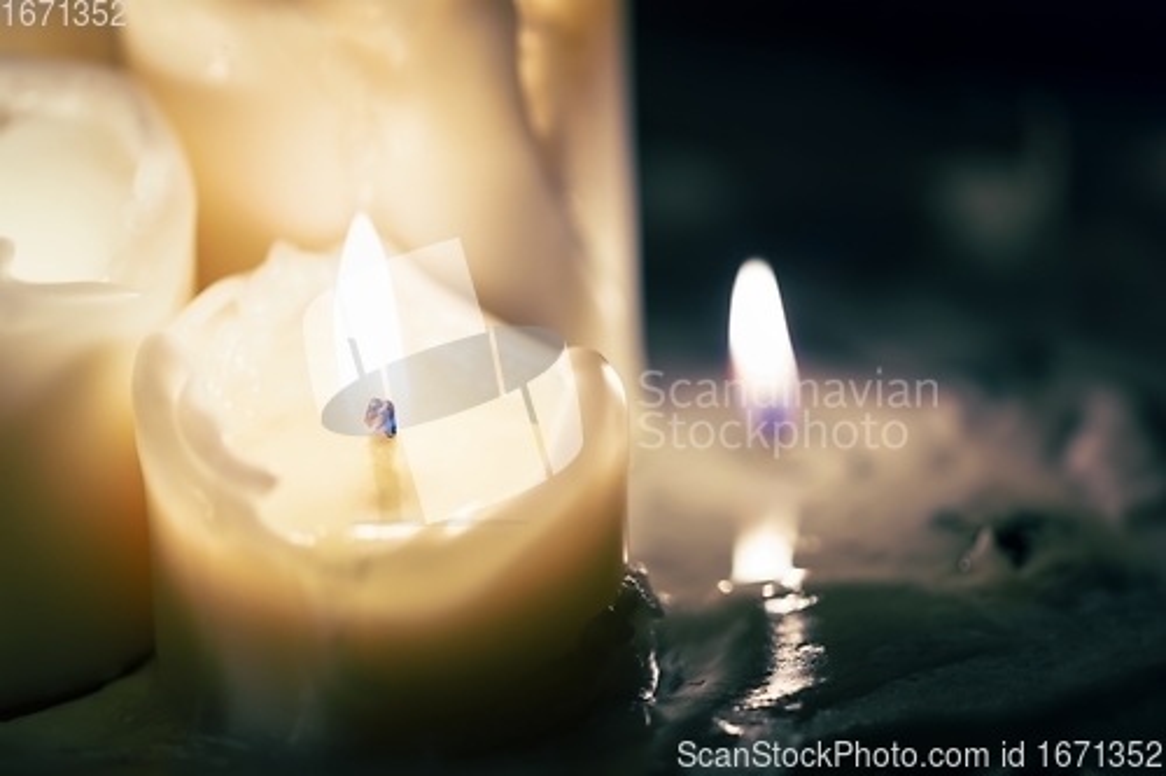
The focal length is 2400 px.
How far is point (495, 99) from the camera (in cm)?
35.5
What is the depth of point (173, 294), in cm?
32.3
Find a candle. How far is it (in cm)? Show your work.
Pixel: (369, 511)
Edge pixels: (178, 320), (551, 688)
Apparent size = √((551 - 178)² + (688 - 320)²) = 524 px
True size ≈ 6.7 cm
Distance = focal length × true size / apparent size = 2400 × 6.7 / 524 = 30.7 cm
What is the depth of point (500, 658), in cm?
30.4
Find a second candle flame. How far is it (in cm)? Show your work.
Pixel: (761, 343)
Edge pixels: (749, 259), (773, 420)
Apparent size = √((773 - 749)² + (420 - 259)²) = 163 px
True size ≈ 2.5 cm
Distance = focal length × true size / apparent size = 2400 × 2.5 / 163 = 36.8 cm
